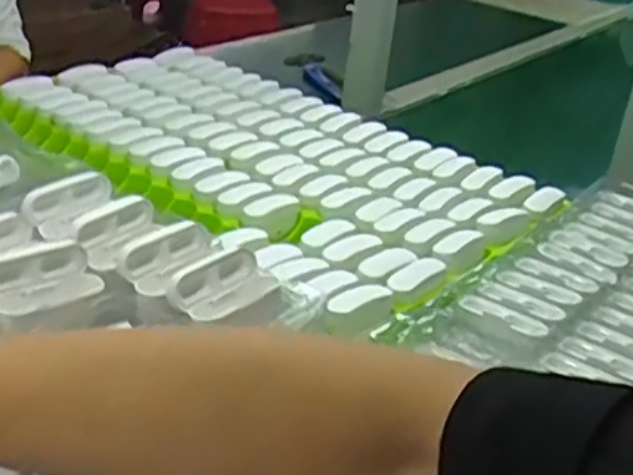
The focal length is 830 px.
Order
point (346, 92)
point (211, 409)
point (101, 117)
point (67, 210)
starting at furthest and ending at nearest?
1. point (346, 92)
2. point (101, 117)
3. point (67, 210)
4. point (211, 409)

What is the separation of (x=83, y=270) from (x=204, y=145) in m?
0.365

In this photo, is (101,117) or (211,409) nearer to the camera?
(211,409)

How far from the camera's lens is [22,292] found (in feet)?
1.541

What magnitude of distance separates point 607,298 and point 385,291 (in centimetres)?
16.7

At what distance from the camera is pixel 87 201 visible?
1.842 ft

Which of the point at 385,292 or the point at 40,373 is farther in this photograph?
the point at 385,292

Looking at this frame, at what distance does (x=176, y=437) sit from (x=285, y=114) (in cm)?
70.9

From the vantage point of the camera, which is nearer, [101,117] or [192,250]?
[192,250]

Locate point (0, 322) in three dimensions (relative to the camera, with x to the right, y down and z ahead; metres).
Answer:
(-0.174, 0.047, 0.451)

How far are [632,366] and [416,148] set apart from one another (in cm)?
42.3

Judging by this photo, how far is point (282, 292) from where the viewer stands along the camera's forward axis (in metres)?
0.496

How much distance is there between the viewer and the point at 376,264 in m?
0.674

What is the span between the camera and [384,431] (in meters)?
0.271

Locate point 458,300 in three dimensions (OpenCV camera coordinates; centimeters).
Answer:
(10.2, 4.5, 60.6)

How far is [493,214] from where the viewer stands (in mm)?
783

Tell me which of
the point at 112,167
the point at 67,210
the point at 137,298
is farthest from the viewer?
the point at 112,167

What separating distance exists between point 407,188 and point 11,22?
0.560 m

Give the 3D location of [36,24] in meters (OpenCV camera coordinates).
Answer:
(-0.771, -0.587, 2.260)

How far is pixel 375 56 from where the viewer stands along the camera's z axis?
3.382 ft

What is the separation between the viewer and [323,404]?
0.275 metres

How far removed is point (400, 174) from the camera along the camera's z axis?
84.0 cm

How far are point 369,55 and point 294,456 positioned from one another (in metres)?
0.816
